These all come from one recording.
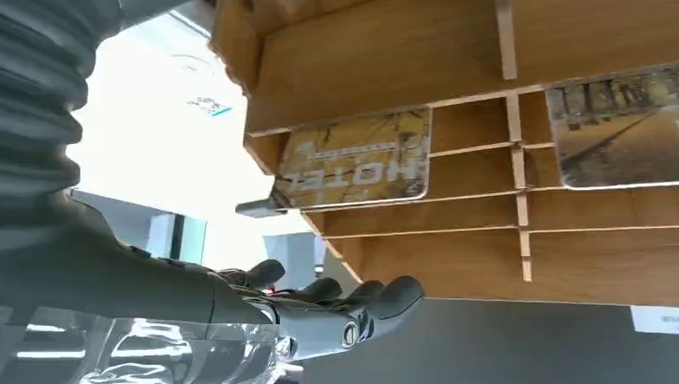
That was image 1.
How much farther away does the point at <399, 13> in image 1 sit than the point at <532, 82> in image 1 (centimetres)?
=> 2.8 centimeters.
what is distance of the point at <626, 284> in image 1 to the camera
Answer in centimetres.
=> 19.4 centimeters.
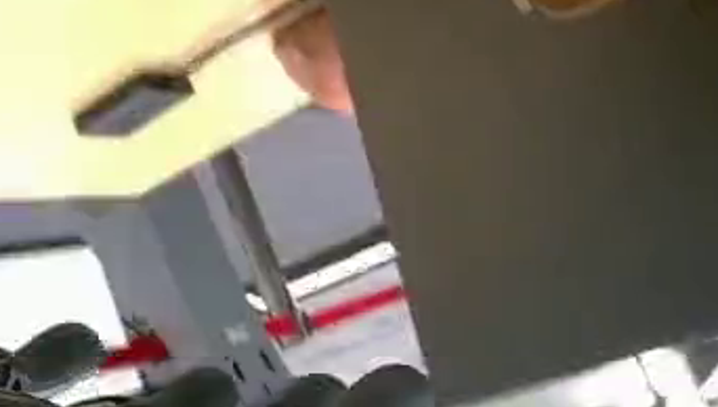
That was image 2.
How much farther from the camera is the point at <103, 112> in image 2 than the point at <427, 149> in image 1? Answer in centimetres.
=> 44.8 centimeters.
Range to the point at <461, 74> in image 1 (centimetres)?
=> 12.3 centimeters.
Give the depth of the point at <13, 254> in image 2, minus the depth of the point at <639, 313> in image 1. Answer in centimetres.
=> 343.9 centimeters.
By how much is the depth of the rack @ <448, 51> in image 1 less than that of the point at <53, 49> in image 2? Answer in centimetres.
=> 33.0 centimeters.
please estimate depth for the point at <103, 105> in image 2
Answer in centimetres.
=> 56.2 centimeters.
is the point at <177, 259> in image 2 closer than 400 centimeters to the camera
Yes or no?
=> Yes.
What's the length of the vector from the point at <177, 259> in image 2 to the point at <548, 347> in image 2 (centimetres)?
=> 135.2 centimeters.
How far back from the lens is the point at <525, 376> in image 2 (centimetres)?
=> 37.3 centimeters.
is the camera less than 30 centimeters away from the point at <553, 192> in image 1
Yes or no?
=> Yes.
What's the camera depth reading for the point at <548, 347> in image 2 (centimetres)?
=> 37.1 centimeters.
